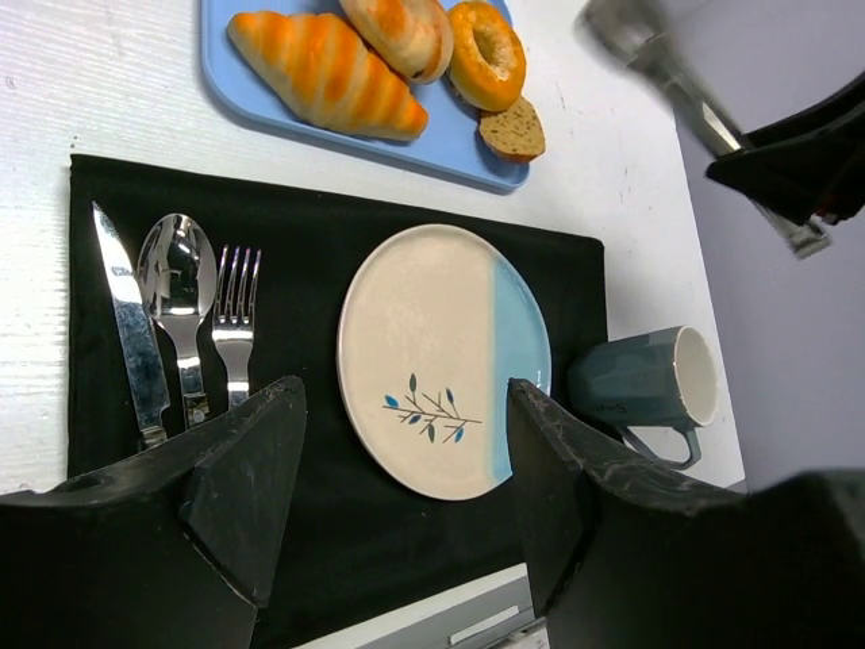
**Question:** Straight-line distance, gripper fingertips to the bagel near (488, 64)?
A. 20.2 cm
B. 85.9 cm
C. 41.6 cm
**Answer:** C

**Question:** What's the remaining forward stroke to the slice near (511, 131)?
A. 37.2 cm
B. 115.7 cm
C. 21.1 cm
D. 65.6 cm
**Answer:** A

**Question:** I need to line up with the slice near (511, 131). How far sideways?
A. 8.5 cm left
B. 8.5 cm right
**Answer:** B

